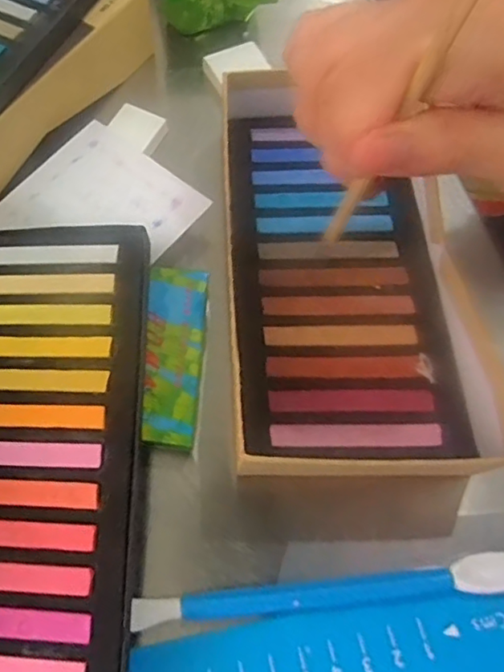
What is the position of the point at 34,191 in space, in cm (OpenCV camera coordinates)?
(-10.0, -6.7, 24.8)

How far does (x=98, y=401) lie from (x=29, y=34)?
160 mm

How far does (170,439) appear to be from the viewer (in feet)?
0.709

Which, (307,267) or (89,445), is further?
(307,267)

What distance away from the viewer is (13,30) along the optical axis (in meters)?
0.222

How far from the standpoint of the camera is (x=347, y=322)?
237mm

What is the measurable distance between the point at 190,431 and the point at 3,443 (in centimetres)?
6.7

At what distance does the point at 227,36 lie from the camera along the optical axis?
302 millimetres

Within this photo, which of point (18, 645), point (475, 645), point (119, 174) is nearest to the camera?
point (18, 645)

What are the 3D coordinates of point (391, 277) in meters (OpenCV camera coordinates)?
(0.056, -0.026, 0.243)

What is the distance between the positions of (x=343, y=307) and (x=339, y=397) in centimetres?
3.6

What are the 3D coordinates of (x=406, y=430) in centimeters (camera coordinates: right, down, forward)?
(5.4, 3.1, 22.5)

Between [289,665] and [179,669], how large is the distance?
3.5 centimetres

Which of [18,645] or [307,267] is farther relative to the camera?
[307,267]

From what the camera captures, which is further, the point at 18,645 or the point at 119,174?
the point at 119,174

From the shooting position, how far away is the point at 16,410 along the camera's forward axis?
20.6 cm

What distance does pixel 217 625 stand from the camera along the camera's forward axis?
21.0cm

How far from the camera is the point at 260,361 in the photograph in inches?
9.01

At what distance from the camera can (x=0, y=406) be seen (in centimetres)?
20.6

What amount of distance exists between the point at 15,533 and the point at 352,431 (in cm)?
12.2

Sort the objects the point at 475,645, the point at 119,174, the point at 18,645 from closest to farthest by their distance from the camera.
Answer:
the point at 18,645 → the point at 475,645 → the point at 119,174

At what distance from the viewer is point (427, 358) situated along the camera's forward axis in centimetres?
23.3

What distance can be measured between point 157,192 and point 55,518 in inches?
5.29
